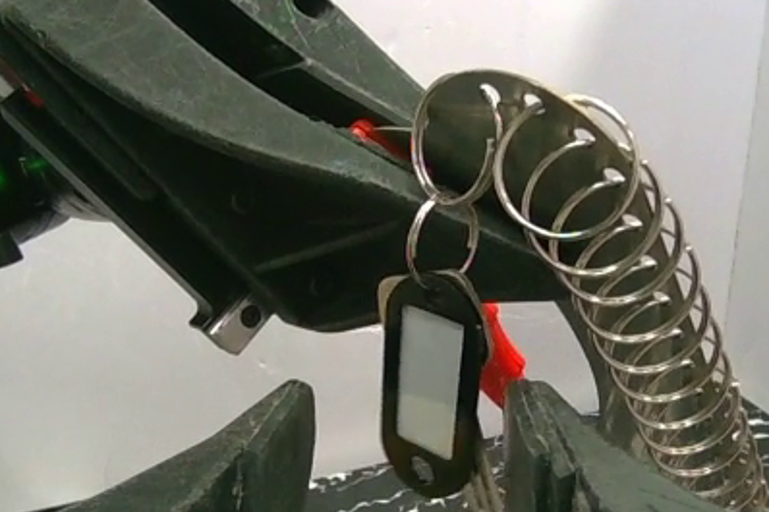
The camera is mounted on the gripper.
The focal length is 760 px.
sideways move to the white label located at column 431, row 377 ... right 0.5 cm
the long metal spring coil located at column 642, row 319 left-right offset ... right 4.2 cm
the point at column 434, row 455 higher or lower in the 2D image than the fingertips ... lower
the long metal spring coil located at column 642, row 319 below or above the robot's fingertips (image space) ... above
